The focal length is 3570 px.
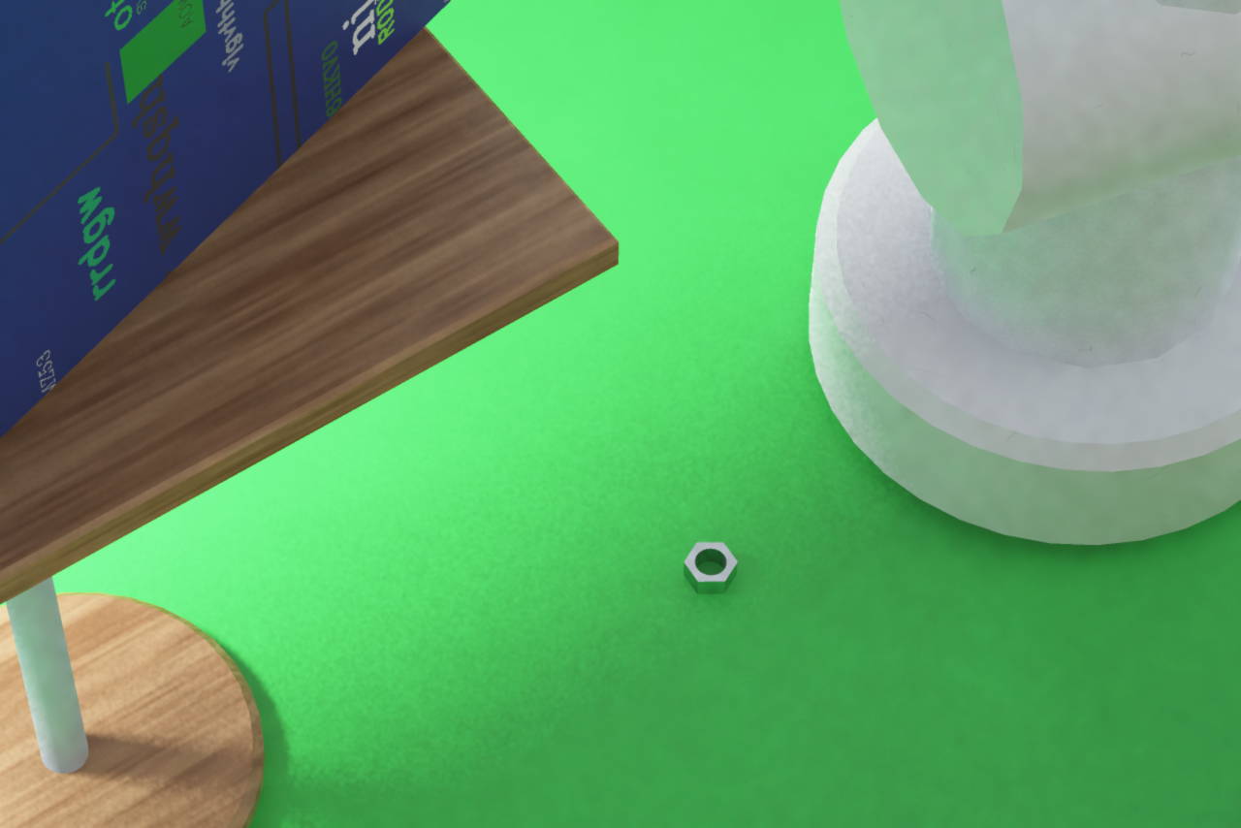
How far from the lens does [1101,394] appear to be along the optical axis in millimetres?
728

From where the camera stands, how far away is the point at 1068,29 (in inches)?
24.89

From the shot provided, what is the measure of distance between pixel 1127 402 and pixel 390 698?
6.36 inches

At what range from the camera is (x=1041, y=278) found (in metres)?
0.713

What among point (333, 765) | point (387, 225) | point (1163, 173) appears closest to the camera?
point (387, 225)

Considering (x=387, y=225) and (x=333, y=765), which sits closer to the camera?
(x=387, y=225)

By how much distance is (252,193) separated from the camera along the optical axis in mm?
588

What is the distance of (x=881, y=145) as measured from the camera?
766 millimetres

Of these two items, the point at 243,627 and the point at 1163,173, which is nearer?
the point at 1163,173

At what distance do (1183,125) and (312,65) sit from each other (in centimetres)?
16.8

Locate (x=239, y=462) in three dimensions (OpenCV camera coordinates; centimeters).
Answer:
(-6.0, 0.8, 56.3)

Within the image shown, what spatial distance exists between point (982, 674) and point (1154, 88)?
0.143m

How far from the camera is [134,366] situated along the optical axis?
569mm

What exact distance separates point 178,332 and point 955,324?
21.7 centimetres

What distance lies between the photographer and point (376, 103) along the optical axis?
1.972 feet

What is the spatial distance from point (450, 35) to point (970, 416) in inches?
6.90

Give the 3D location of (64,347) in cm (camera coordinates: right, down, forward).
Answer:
(-8.7, -1.0, 56.1)

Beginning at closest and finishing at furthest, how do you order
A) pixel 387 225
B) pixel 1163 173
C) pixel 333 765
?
pixel 387 225, pixel 1163 173, pixel 333 765

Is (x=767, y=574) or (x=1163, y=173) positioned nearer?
(x=1163, y=173)

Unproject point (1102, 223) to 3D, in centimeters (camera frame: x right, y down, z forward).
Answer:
(9.4, -3.7, 69.4)

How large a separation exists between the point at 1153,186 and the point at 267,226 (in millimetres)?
189

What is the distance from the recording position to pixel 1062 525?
2.423 ft

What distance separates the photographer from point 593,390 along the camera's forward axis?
770 millimetres
